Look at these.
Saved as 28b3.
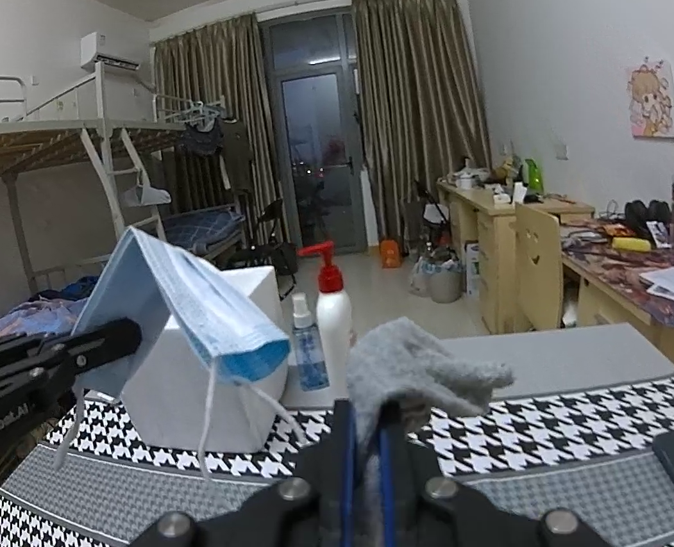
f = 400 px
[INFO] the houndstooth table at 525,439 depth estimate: 0.3 meters
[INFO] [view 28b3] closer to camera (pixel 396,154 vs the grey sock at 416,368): the grey sock at 416,368
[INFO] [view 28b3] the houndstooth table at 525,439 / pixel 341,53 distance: 4.1 meters
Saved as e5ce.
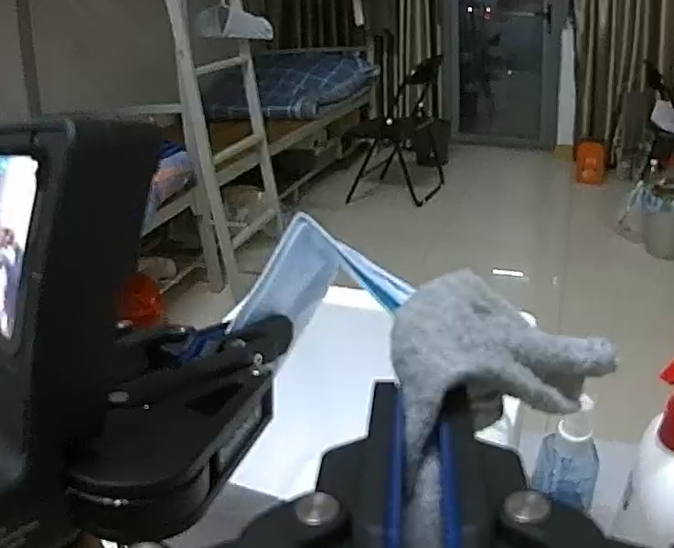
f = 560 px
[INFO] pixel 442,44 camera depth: 3.5 meters
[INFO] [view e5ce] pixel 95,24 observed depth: 2.5 meters
